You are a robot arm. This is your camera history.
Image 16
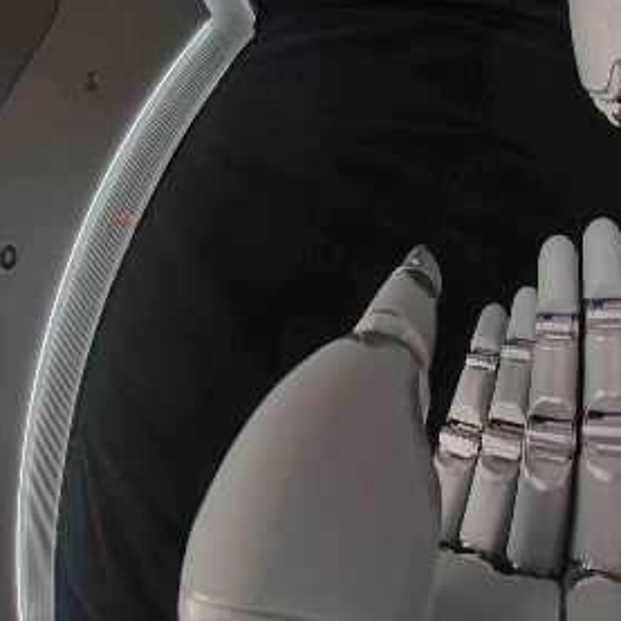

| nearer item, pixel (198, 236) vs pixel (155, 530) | pixel (155, 530) |
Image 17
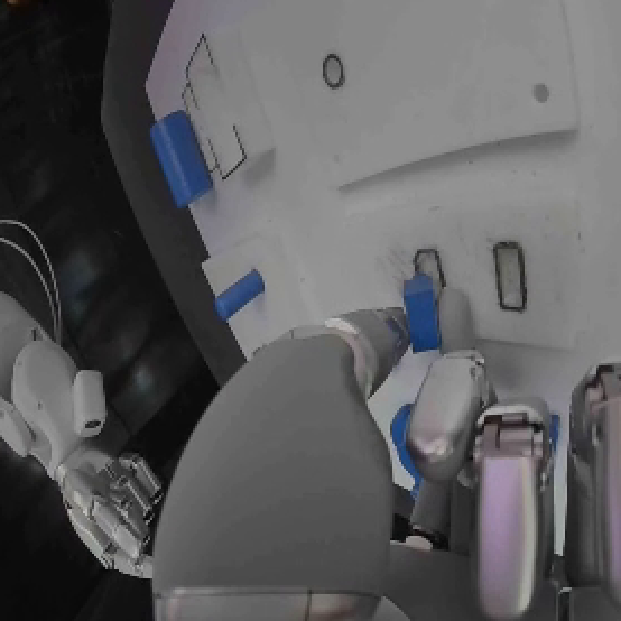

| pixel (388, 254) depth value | 140 mm |
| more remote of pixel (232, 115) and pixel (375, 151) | pixel (232, 115) |
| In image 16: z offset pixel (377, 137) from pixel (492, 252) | 208 mm |
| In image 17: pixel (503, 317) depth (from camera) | 106 mm |
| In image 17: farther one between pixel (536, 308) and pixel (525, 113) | pixel (536, 308) |
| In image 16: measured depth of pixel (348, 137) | 782 mm |
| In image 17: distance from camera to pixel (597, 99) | 57 mm |
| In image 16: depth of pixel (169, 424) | 752 mm |
